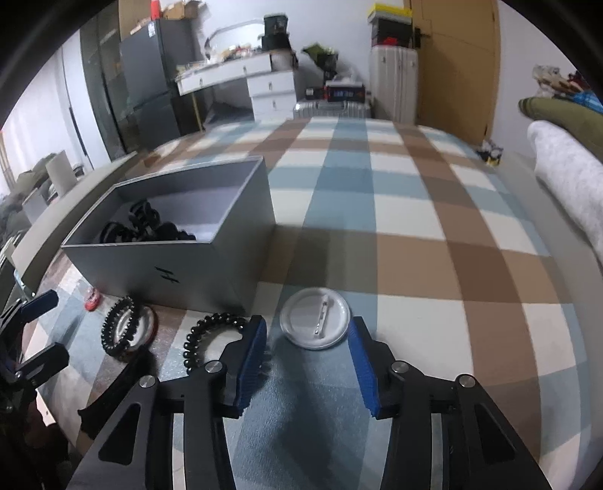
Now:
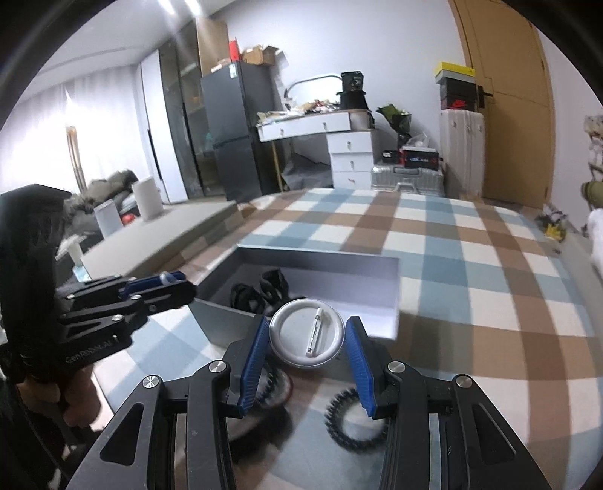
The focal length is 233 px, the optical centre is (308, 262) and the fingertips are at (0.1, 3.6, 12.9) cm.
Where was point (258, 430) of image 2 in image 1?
[123, 378]
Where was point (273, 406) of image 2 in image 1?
[137, 349]
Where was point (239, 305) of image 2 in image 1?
[108, 242]
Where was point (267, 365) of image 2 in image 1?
[131, 303]
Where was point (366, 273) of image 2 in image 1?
[220, 184]
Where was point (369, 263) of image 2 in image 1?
[224, 172]
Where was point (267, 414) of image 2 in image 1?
[131, 359]
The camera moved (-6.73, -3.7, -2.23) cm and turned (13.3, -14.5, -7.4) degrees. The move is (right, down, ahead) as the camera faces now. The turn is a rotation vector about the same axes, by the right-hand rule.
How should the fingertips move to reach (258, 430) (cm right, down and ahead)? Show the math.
In image 1: (123, 378)
Lens distortion: too large to triangulate
Depth ≈ 13.9 cm
Right of the camera ≈ -3.8 cm
Down from the camera ≈ 12.7 cm
From the fingertips = (right, down, depth) - fingertips = (-3.8, 12.7, 13.9) - (0.1, 3.6, 12.9) = (-3.9, 9.1, 1.0) cm
Between the fingers? no
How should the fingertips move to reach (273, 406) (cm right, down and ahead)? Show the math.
In image 1: (137, 349)
Lens distortion: too large to triangulate
Depth ≈ 15.5 cm
Right of the camera ≈ -2.7 cm
Down from the camera ≈ 11.3 cm
From the fingertips = (right, down, depth) - fingertips = (-2.7, 11.3, 15.5) - (0.1, 3.6, 12.9) = (-2.8, 7.7, 2.6) cm
Between the fingers? no
